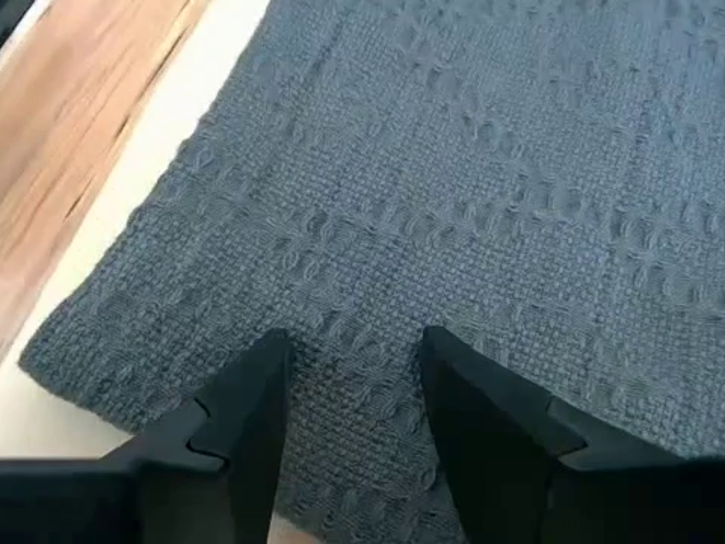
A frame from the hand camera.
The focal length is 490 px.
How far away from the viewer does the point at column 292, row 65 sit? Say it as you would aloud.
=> Five inches.
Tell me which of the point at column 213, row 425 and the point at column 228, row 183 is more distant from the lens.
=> The point at column 228, row 183.
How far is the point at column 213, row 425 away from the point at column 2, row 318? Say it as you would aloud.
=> Three inches.
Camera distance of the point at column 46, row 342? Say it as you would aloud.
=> Four inches.
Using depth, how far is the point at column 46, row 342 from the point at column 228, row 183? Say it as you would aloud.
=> Two inches.
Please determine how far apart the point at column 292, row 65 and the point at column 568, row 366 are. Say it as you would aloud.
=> Four inches.
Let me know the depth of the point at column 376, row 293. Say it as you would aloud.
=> Five inches.
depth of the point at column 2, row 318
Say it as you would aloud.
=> Four inches.
